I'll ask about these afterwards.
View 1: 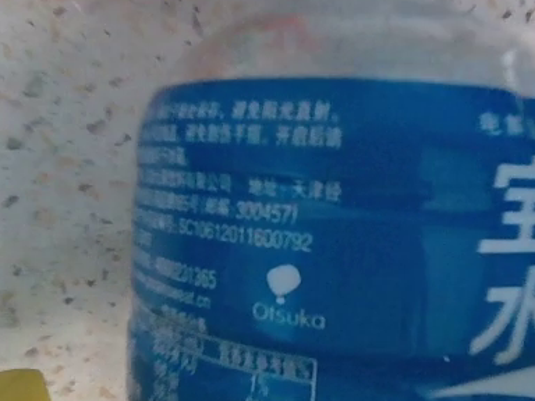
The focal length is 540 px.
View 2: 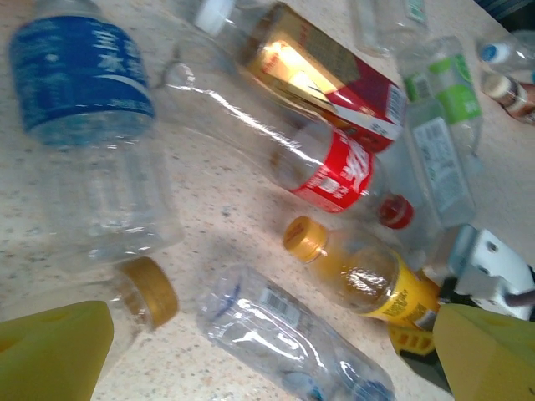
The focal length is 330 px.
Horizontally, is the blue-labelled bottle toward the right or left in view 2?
left
